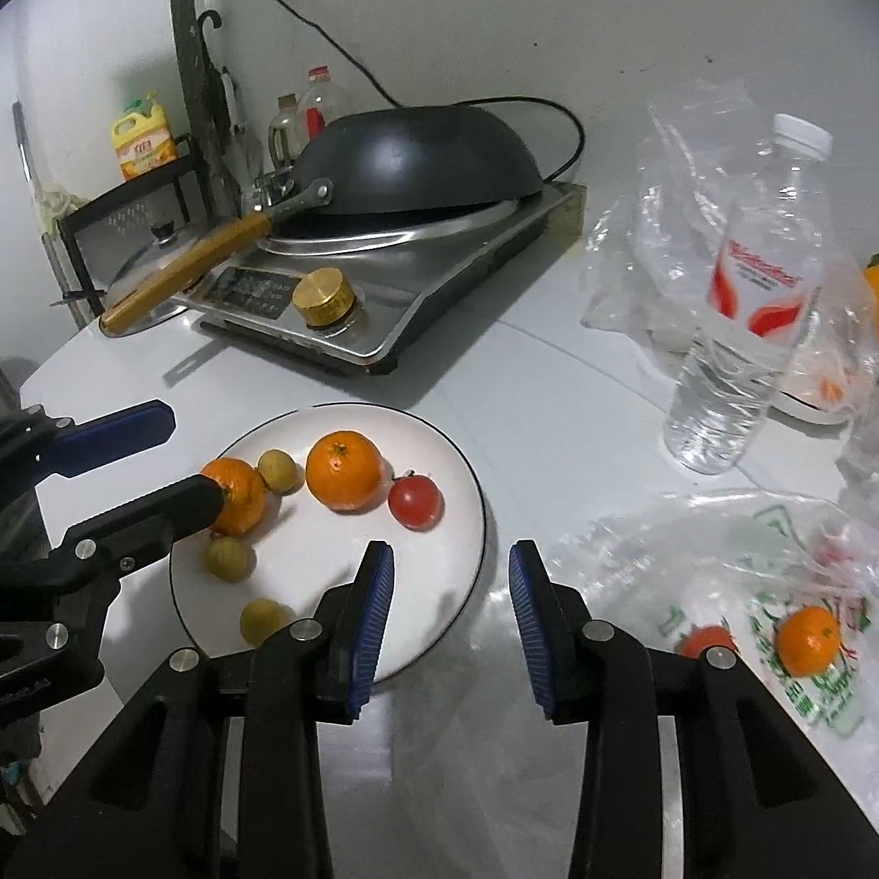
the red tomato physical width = 3 centimeters
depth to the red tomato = 21 centimeters
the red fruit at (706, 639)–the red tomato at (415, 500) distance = 17 centimeters
